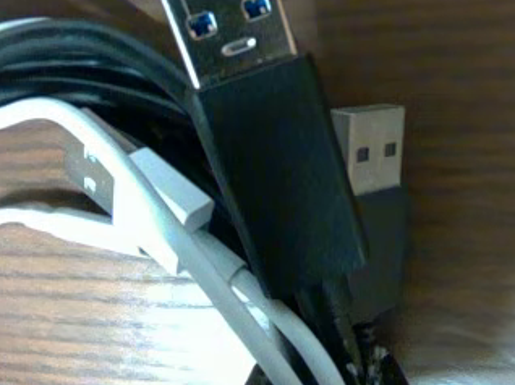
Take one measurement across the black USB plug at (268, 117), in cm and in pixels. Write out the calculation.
True span ≈ 1.7 cm
Opposite edges: (201, 140), (324, 99)
Span in the image = sqrt((324 - 201)^2 + (140 - 99)^2) = 130 px
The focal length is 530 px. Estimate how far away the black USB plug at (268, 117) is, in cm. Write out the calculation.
Depth = focal length * true span / span in the image = 530 * 1.7 / 130 = 6.9 cm
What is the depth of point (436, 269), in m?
0.091
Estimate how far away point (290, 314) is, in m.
0.077
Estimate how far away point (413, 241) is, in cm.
9.1
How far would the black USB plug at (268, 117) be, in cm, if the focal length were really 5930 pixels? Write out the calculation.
Depth = focal length * true span / span in the image = 5930 * 1.7 / 130 = 77.5 cm
